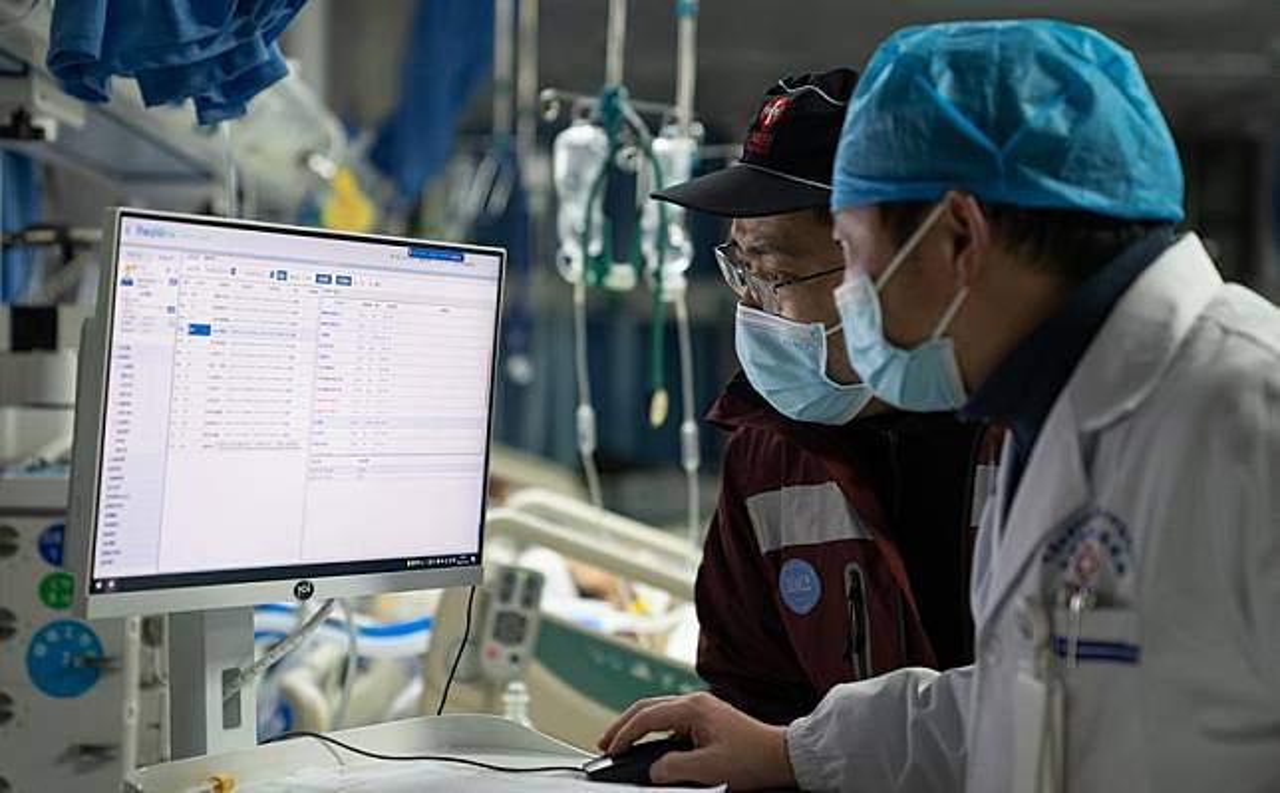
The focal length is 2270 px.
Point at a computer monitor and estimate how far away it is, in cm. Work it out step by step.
Position in the image: (281, 416)
Endpoints: (74, 483), (495, 344)
Size in pixels = √((495 − 74)² + (483 − 344)²) = 443 px
True size ≈ 42.6 cm
Depth = focal length × true size ÷ size in pixels = 2270 × 42.6 ÷ 443 = 218.3 cm
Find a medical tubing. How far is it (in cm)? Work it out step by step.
Position in the image: (658, 273)
Endpoints: (631, 106), (658, 424)
Size in pixels = √((658 − 631)² + (424 − 106)²) = 319 px
True size ≈ 45.8 cm
Depth = focal length × true size ÷ size in pixels = 2270 × 45.8 ÷ 319 = 325.9 cm
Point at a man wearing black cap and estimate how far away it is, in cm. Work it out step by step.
Position in the image: (817, 452)
Endpoints: (776, 88), (847, 678)
Size in pixels = √((847 − 776)² + (678 − 88)²) = 594 px
True size ≈ 64.2 cm
Depth = focal length × true size ÷ size in pixels = 2270 × 64.2 ÷ 594 = 245.3 cm
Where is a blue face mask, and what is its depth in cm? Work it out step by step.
Position in the image: (889, 360)
Endpoints: (863, 271), (929, 410)
Size in pixels = √((929 − 863)² + (410 − 271)²) = 154 px
True size ≈ 13.9 cm
Depth = focal length × true size ÷ size in pixels = 2270 × 13.9 ÷ 154 = 204.9 cm
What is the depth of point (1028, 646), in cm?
193.4
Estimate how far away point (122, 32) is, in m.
2.452
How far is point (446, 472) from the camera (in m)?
2.336
